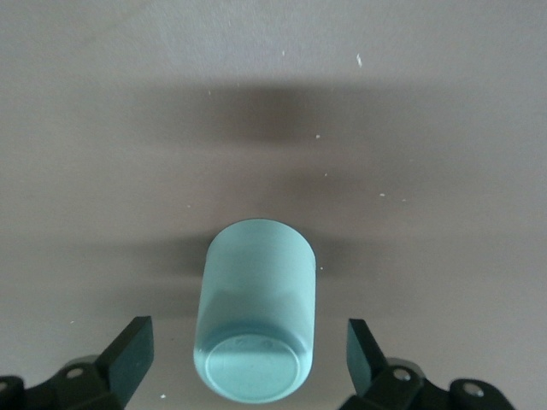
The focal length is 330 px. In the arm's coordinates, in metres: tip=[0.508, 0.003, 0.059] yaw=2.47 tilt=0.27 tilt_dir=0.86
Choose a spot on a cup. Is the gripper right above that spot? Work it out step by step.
Cup: pixel (256, 317)
Where the gripper would land: (253, 326)
Offset right in the image ≈ 0.002 m
Offset up in the image ≈ 0.020 m
Image right, in the arm's axes = (cos(yaw), sin(yaw)) = (cos(2.47), sin(2.47)) = (-0.783, 0.622)
Image up, in the arm's axes = (-sin(yaw), cos(yaw)) = (-0.622, -0.783)
Move = offset right × image right + offset up × image up = 0.002 × (-0.783, 0.622) + 0.020 × (-0.622, -0.783) = (-0.014, -0.014) m
Goal = tip + move = (0.508, 0.003) + (-0.014, -0.014) = (0.494, -0.011) m
Length of the move = √((-0.014)² + (-0.014)²) = 0.01980 m
Lined up (within 0.02 m)? 0.01980 < 0.02, so yes
